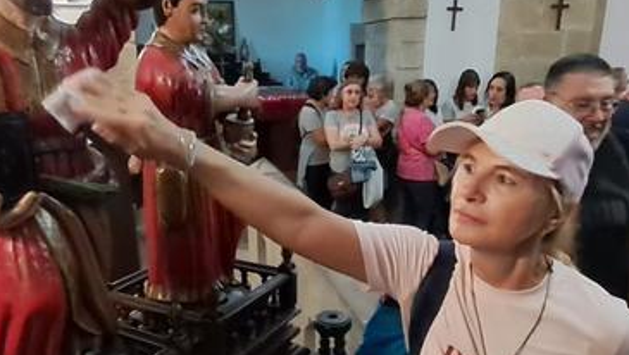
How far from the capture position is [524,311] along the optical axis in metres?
1.18

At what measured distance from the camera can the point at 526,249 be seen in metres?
1.20

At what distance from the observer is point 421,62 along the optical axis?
24.0 feet

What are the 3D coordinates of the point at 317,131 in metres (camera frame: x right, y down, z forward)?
(0.01, -0.35, 5.17)

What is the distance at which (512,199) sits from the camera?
3.67ft

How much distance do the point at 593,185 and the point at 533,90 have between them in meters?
1.17

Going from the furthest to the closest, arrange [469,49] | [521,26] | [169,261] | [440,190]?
[469,49]
[521,26]
[440,190]
[169,261]

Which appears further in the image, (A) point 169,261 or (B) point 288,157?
(B) point 288,157

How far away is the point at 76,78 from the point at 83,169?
302 mm

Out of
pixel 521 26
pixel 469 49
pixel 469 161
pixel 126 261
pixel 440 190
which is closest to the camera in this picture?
pixel 469 161

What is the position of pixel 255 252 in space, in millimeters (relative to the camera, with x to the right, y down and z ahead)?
(-438, 562, 4447)

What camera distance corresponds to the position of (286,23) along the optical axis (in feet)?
52.0

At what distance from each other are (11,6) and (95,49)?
21 centimetres

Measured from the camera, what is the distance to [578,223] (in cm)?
239

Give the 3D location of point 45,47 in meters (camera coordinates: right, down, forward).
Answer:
(-0.56, -0.27, 1.29)

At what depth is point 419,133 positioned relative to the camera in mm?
4794

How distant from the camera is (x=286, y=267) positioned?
6.13 feet

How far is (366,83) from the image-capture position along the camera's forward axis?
532 cm

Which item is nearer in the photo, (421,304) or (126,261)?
(421,304)

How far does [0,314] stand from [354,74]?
438 centimetres

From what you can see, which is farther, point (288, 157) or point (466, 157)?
point (288, 157)

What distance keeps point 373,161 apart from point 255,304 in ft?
10.2

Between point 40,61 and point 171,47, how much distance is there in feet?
2.03
